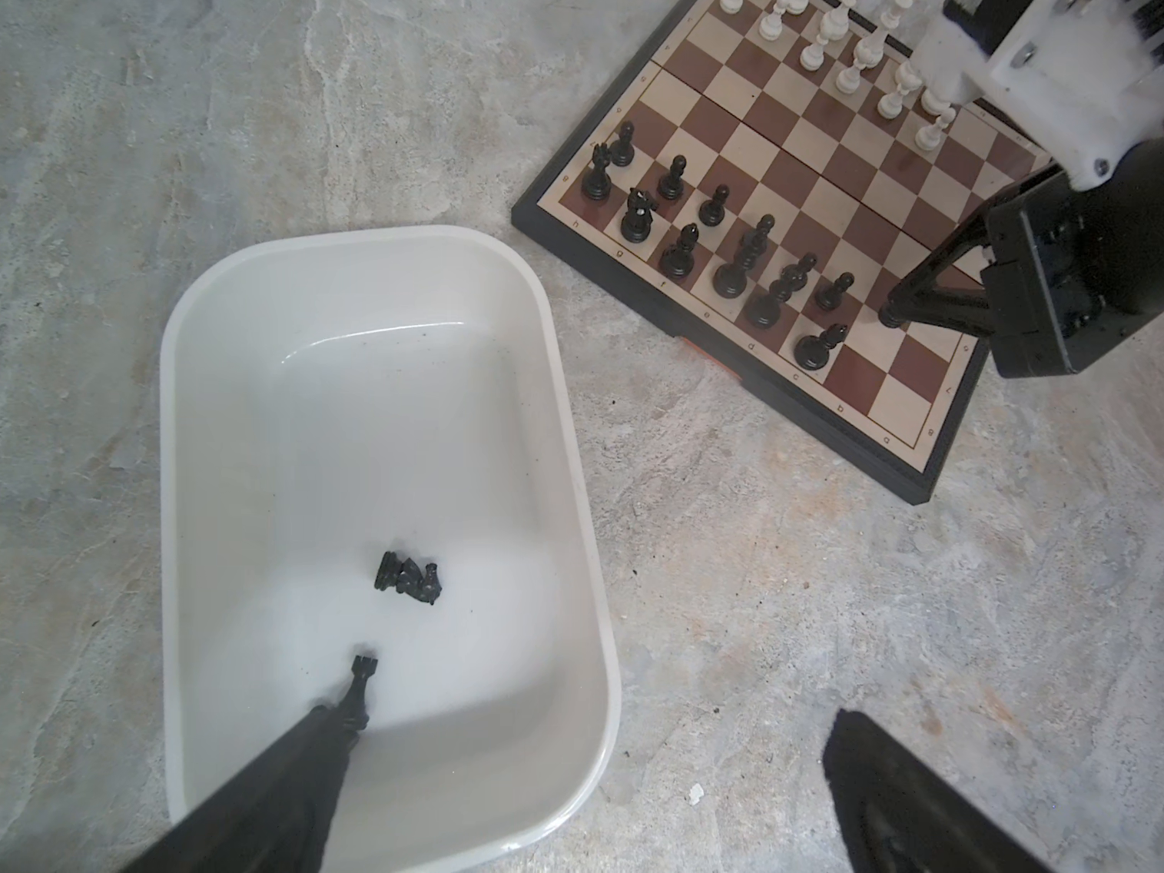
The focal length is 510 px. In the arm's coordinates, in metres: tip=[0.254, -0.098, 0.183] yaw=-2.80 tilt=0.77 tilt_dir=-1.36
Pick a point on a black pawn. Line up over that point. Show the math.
Black pawn: at (813, 349)
Going straight down, the gripper lands at: (536, 658)
Error right in the picture ≈ 0.155 m
Error up in the picture ≈ 0.156 m
Picture right, in the arm's axes = (cos(yaw), sin(yaw)) = (cos(-2.80), sin(-2.80)) = (-0.942, -0.335)
Picture up, in the arm's axes = (-sin(yaw), cos(yaw)) = (0.335, -0.942)
Move = error right × picture right + error up × picture up = 0.155 × (-0.942, -0.335) + 0.156 × (0.335, -0.942) = (-0.094, -0.199) m
New position = tip + move = (0.254, -0.098) + (-0.094, -0.199) = (0.160, -0.297) m
Distance to move = √((-0.094)² + (-0.199)²) = 0.220 m
Already lined up (within 0.02 m)? 0.220 ≥ 0.02, so no
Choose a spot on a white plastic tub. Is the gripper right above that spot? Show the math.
White plastic tub: at (367, 406)
Going straight down, the gripper lands at: (536, 658)
Error right in the picture ≈ -0.095 m
Error up in the picture ≈ 0.122 m
Picture right, in the arm's axes = (cos(yaw), sin(yaw)) = (cos(-2.80), sin(-2.80)) = (-0.942, -0.335)
Picture up, in the arm's axes = (-sin(yaw), cos(yaw)) = (0.335, -0.942)
Move = error right × picture right + error up × picture up = -0.095 × (-0.942, -0.335) + 0.122 × (0.335, -0.942) = (0.130, -0.083) m
New position = tip + move = (0.254, -0.098) + (0.130, -0.083) = (0.384, -0.181) m
Distance to move = √(0.130² + (-0.083)²) = 0.154 m
Lined up (within 0.02 m)? 0.154 ≥ 0.02, so no
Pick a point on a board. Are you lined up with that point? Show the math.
Board: at (715, 93)
Going straight down, the gripper lands at: (536, 658)
Error right in the picture ≈ 0.112 m
Error up in the picture ≈ 0.334 m
Picture right, in the arm's axes = (cos(yaw), sin(yaw)) = (cos(-2.80), sin(-2.80)) = (-0.942, -0.335)
Picture up, in the arm's axes = (-sin(yaw), cos(yaw)) = (0.335, -0.942)
Move = error right × picture right + error up × picture up = 0.112 × (-0.942, -0.335) + 0.334 × (0.335, -0.942) = (0.006, -0.352) m
New position = tip + move = (0.254, -0.098) + (0.006, -0.352) = (0.260, -0.450) m
Distance to move = √(0.006² + (-0.352)²) = 0.352 m
Lined up (within 0.02 m)? 0.352 ≥ 0.02, so no
